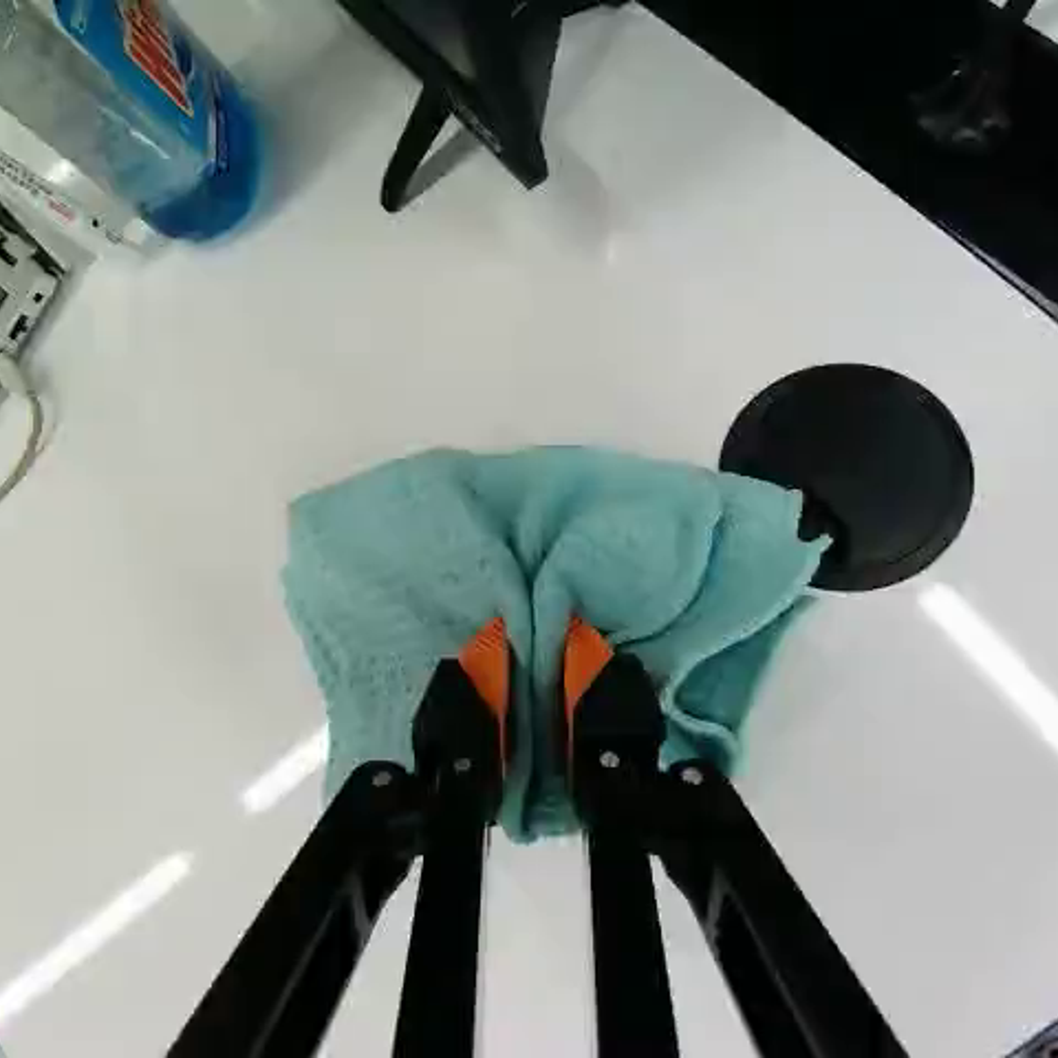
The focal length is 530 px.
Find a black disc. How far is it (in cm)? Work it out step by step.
Position in the image: (851, 435)
Endpoints: (785, 378), (932, 560)
Span in pixels = √((932 - 785)² + (560 - 378)²) = 234 px
True span ≈ 8.7 cm
Distance = focal length · true span / span in pixels = 530 · 8.7 / 234 = 19.7 cm
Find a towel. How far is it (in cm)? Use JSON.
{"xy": [675, 556], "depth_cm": 18.0}
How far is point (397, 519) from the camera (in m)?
0.212
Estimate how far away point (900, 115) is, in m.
0.220
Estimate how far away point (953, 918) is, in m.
0.175
